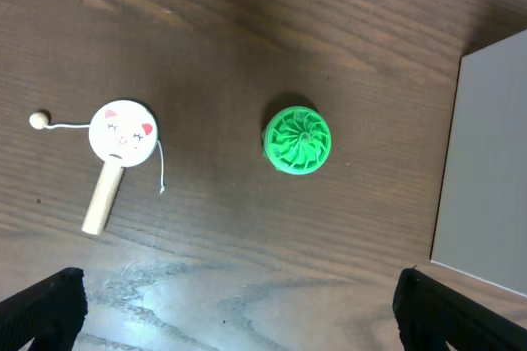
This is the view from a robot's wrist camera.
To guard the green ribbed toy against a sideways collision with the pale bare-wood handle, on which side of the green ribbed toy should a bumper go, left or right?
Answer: Left.
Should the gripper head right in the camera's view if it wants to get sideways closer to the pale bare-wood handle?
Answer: No.
